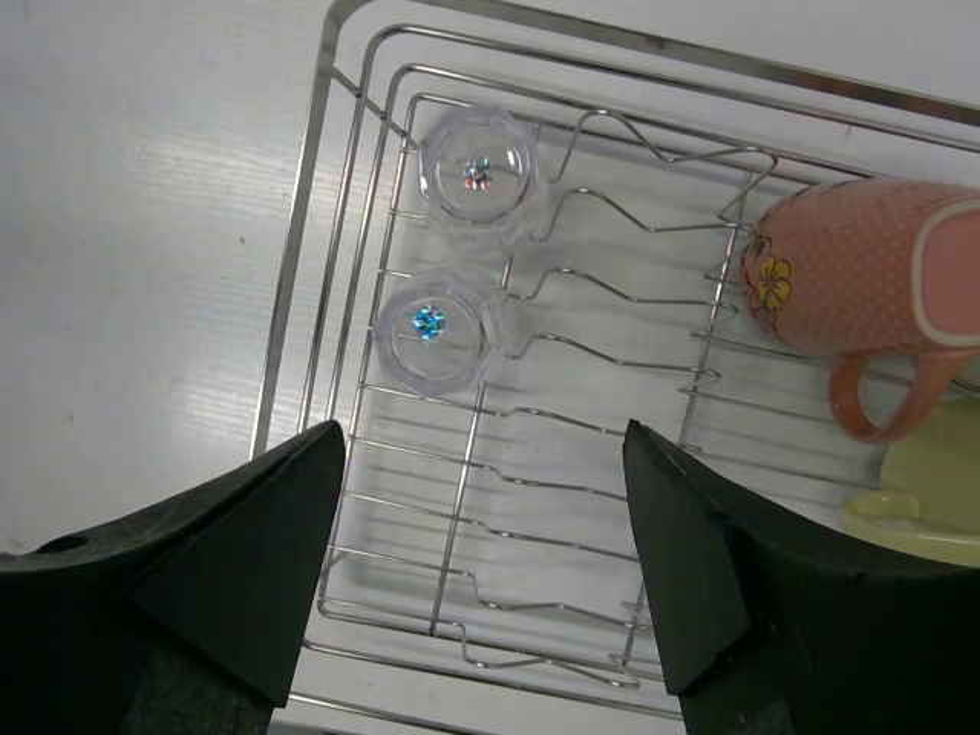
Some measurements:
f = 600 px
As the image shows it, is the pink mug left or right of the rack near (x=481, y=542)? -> right
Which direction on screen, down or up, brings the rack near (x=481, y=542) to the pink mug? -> up
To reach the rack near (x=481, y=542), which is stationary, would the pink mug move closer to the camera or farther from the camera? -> farther
